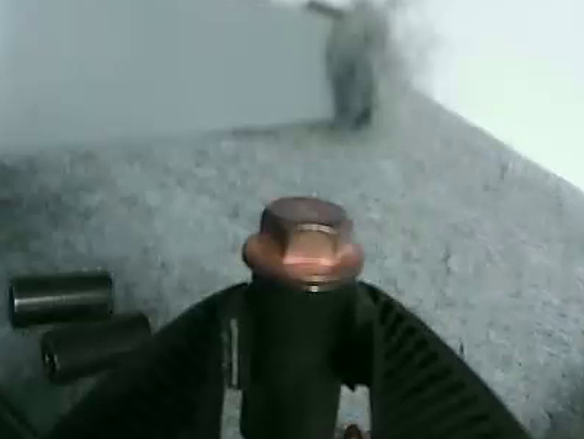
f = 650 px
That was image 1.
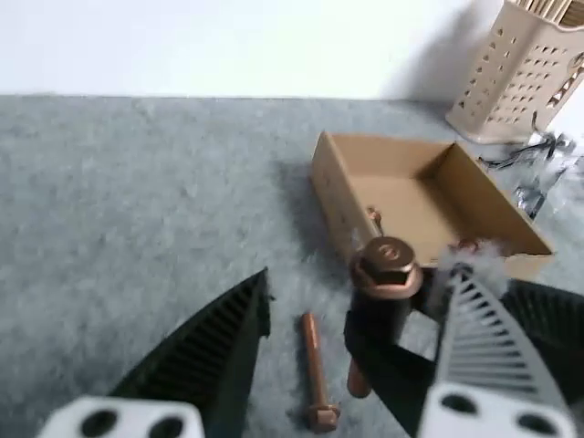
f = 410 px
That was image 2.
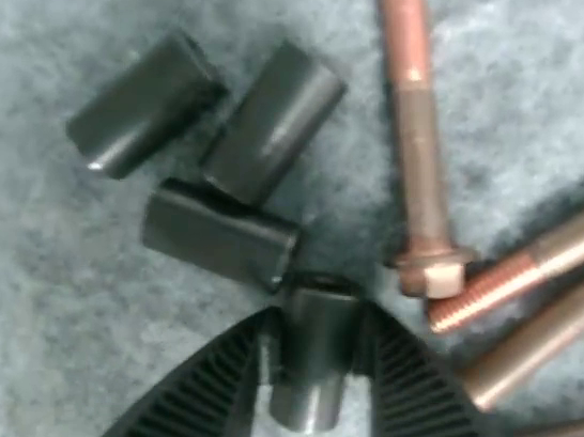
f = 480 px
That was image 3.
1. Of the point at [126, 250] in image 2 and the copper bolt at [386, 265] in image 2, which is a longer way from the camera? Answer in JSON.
{"answer": "point at [126, 250] in image 2"}
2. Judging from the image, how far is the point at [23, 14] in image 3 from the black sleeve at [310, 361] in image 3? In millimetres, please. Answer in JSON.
{"answer_mm": 97}
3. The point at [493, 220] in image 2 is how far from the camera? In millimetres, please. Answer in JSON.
{"answer_mm": 351}
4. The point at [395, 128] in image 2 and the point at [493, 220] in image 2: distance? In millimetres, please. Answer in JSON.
{"answer_mm": 151}
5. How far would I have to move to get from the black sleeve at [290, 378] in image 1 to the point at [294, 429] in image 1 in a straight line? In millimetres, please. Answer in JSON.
{"answer_mm": 10}
